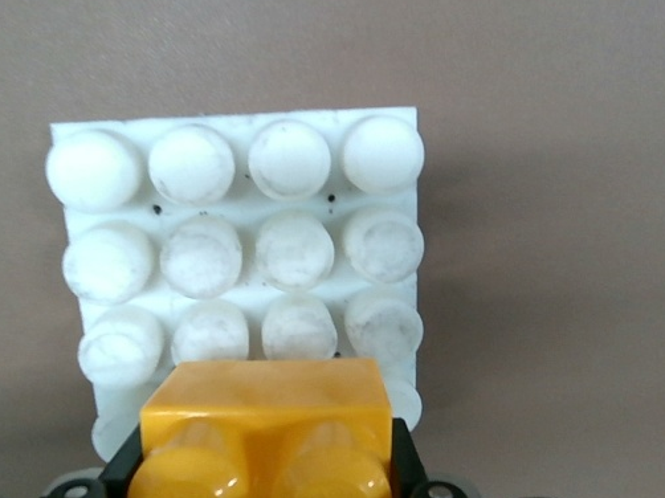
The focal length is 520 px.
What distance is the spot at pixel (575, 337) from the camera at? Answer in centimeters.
22.7

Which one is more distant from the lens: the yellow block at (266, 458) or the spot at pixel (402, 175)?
spot at pixel (402, 175)

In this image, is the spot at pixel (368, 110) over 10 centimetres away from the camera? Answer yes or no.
yes

